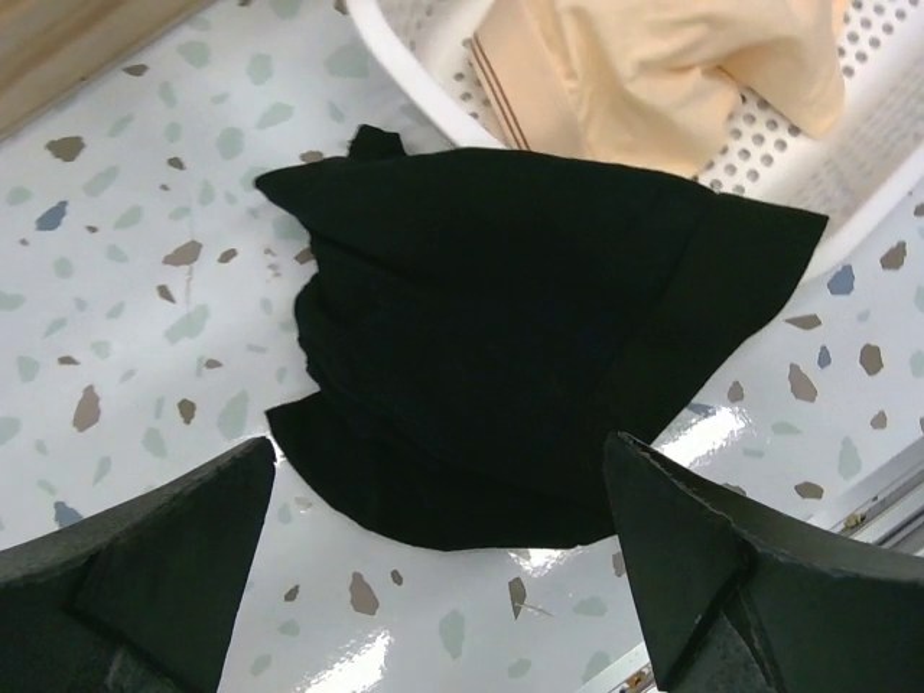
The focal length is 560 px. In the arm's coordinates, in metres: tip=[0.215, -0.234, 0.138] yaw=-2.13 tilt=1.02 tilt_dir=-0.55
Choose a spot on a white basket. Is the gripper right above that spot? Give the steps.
White basket: at (852, 173)
Going straight down, the gripper lands at: (450, 446)
Offset right in the image ~ 0.175 m
Offset up in the image ~ 0.115 m
Image right, in the arm's axes = (cos(yaw), sin(yaw)) = (cos(-2.13), sin(-2.13)) = (-0.531, -0.848)
Image up, in the arm's axes = (-sin(yaw), cos(yaw)) = (0.848, -0.531)
Move = offset right * image right + offset up * image up = 0.175 * (-0.531, -0.848) + 0.115 * (0.848, -0.531) = (0.005, -0.209) m
Target = tip + move = (0.215, -0.234) + (0.005, -0.209) = (0.220, -0.443) m
Length of the move = sqrt(0.005**2 + (-0.209)**2) = 0.209 m
Lined up (within 0.02 m)? 0.209 >= 0.02, so no
